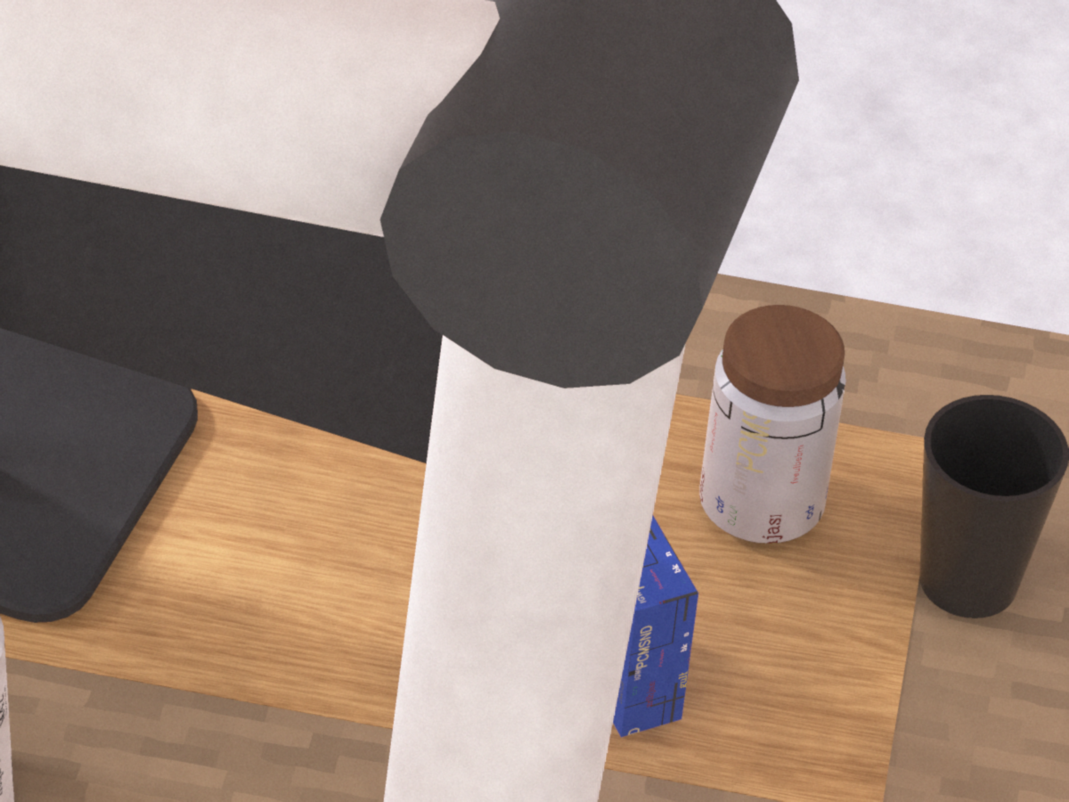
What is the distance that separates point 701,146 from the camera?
3.500ft

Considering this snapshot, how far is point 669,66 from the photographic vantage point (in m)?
1.071

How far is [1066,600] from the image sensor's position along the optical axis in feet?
6.232

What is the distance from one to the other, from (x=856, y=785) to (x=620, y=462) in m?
0.683

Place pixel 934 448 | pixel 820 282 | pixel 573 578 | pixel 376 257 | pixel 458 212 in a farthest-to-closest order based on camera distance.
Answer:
pixel 820 282 → pixel 934 448 → pixel 376 257 → pixel 573 578 → pixel 458 212

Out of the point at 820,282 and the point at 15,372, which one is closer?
the point at 15,372

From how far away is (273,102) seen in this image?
43.04 inches

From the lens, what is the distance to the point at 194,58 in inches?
43.21

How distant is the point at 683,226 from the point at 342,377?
736 mm

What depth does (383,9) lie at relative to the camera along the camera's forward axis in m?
1.099

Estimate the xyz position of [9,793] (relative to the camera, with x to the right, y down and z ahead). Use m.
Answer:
(-0.234, 0.175, 1.750)

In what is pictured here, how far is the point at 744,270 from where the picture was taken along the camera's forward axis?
10.650 ft

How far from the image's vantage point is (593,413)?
3.730ft

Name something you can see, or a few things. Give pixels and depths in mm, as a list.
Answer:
- jar (772, 423): 1845 mm

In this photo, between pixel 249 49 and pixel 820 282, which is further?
pixel 820 282

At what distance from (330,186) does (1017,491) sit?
84.3 cm

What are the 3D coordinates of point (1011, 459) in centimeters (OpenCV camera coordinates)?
(22.8, 2.8, 187.6)

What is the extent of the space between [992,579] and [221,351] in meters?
0.382
